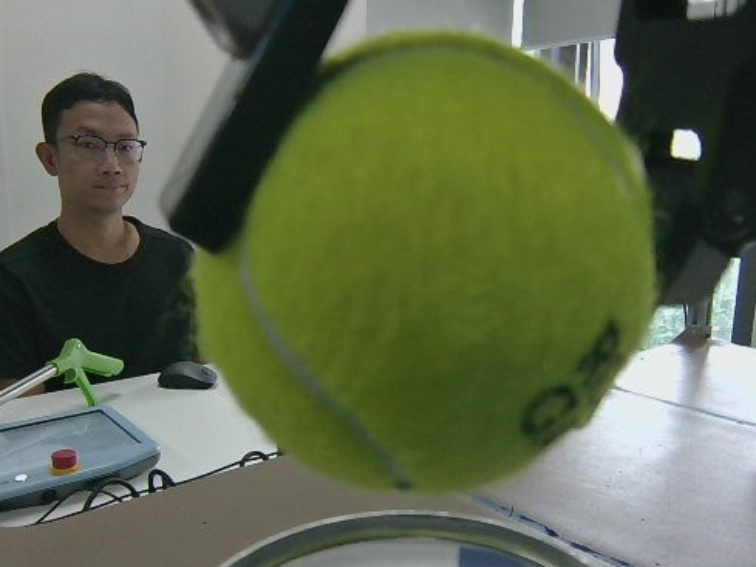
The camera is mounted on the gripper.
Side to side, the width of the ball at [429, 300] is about 8.5 centimeters.
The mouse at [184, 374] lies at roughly 129.6 centimeters from the camera.
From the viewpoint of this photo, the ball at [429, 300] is 13.6 centimeters away.
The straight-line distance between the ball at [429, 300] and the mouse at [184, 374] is 120.4 centimeters.
